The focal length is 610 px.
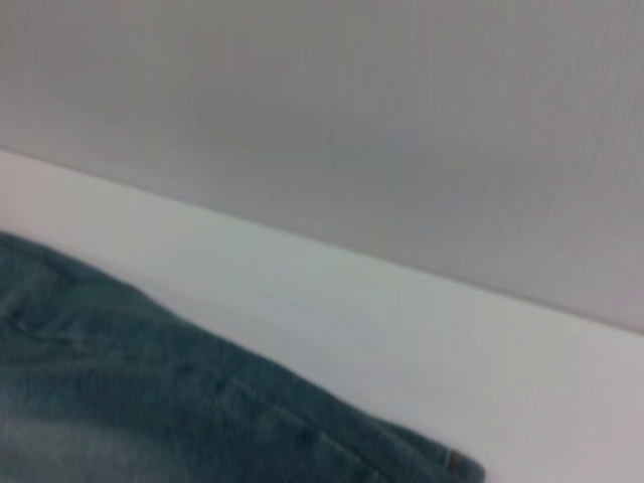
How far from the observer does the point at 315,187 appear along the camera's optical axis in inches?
13.44

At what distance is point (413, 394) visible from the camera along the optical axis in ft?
0.985

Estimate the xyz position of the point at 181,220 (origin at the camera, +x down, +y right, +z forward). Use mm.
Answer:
(-14, -96, 397)

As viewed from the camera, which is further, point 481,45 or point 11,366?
point 11,366

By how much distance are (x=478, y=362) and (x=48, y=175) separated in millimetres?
321

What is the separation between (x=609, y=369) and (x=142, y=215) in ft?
0.954

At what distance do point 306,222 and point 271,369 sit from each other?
9.7cm

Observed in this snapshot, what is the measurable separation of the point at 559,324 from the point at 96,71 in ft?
0.957

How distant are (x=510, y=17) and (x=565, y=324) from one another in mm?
170

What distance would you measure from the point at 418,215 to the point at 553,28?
122 mm

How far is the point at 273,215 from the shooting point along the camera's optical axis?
0.377 meters

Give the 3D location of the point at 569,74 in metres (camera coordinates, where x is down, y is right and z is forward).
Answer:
(-0.064, 0.092, 0.235)

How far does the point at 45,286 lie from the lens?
35.9 centimetres

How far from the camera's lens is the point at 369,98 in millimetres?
281

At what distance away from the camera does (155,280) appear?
36.2 centimetres

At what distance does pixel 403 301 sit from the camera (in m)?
0.341

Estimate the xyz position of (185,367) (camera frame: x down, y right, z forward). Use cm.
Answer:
(6.3, -7.3, 31.1)

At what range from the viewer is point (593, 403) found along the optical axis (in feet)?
0.959

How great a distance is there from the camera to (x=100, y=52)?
1.105 feet

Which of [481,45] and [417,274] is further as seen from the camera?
[417,274]

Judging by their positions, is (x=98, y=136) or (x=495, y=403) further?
(x=98, y=136)
